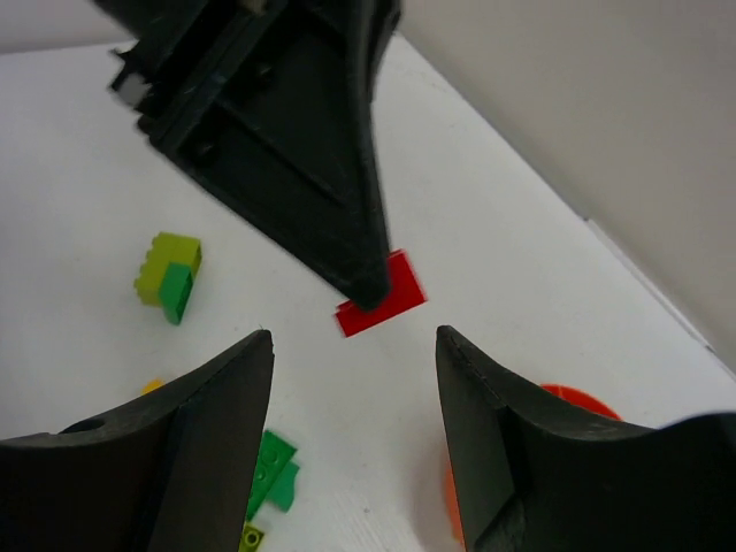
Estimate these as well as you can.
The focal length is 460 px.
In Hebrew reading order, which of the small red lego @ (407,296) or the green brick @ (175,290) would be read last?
The green brick

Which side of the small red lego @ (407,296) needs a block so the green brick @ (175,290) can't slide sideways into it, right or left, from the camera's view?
Left

